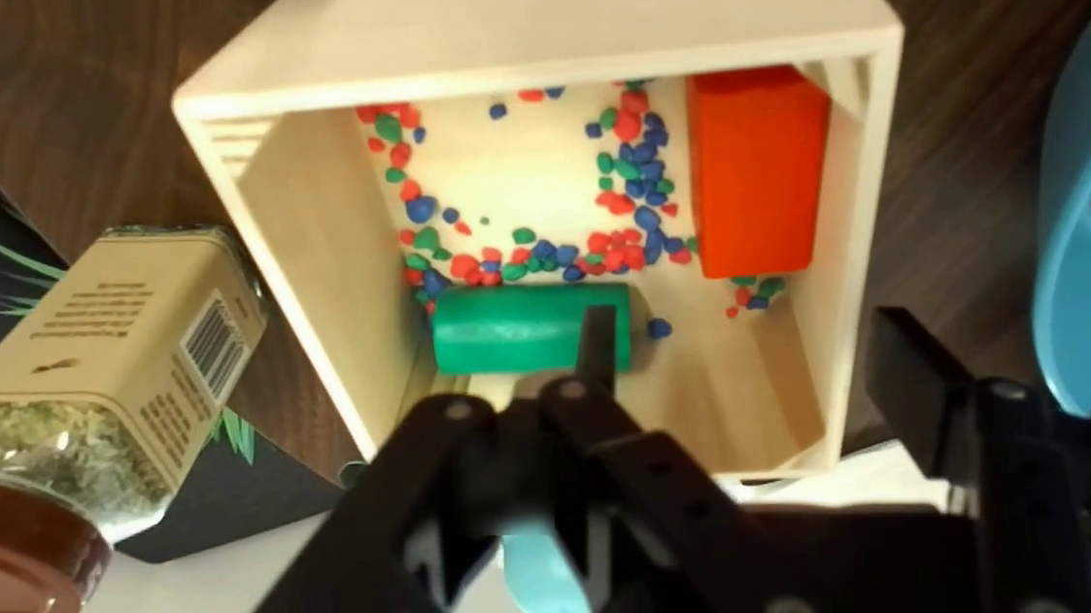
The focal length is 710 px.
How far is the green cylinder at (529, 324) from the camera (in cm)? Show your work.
Physical size ≈ 2.7 cm
Opposite edges: (529, 286), (531, 372)
Apparent size = √((531 - 529)² + (372 - 286)²) = 86 px
Distance = focal length × physical size / apparent size = 710 × 2.7 / 86 = 22.3 cm
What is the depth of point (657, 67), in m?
0.12
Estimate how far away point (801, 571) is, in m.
0.07
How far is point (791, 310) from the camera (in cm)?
22.8
